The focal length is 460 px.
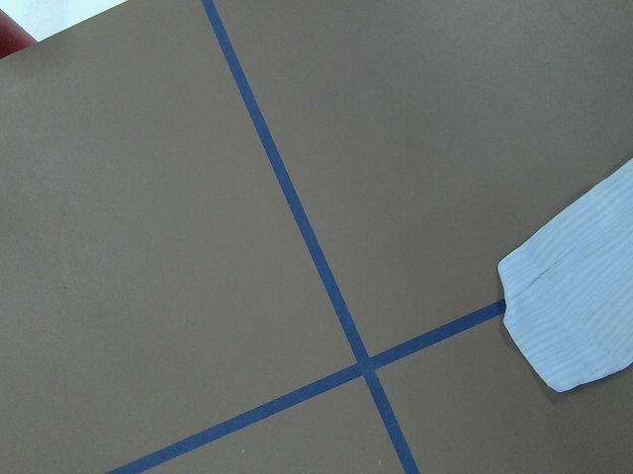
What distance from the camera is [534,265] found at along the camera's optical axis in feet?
1.17

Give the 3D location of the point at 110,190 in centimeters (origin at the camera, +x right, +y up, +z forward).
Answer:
(-18.3, 4.4, 40.7)

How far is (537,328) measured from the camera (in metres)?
0.35

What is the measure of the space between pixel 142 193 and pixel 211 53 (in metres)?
0.14

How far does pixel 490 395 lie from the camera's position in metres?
0.35

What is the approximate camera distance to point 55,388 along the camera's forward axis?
37.8 cm

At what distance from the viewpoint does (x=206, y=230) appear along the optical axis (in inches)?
15.40

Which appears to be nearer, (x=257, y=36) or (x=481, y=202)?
(x=481, y=202)

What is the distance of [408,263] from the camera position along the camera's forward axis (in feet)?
1.21

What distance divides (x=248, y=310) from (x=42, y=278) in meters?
0.18

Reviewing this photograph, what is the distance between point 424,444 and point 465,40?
1.102ft

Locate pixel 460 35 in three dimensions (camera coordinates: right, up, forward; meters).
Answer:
(0.126, 0.180, 0.402)

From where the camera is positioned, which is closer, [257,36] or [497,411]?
[497,411]

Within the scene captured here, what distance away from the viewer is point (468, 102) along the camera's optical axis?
1.281 feet

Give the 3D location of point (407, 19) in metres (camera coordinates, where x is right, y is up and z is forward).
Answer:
(0.081, 0.197, 0.410)

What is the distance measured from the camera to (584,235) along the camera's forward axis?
1.176 ft

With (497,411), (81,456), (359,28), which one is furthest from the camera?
(359,28)

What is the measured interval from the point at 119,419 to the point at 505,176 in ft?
1.21

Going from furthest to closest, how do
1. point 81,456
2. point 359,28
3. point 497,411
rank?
point 359,28 > point 81,456 > point 497,411

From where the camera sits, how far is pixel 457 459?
33.9 cm

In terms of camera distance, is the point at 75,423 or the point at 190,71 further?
the point at 190,71

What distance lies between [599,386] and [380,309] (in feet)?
0.56

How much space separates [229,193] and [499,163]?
227 millimetres
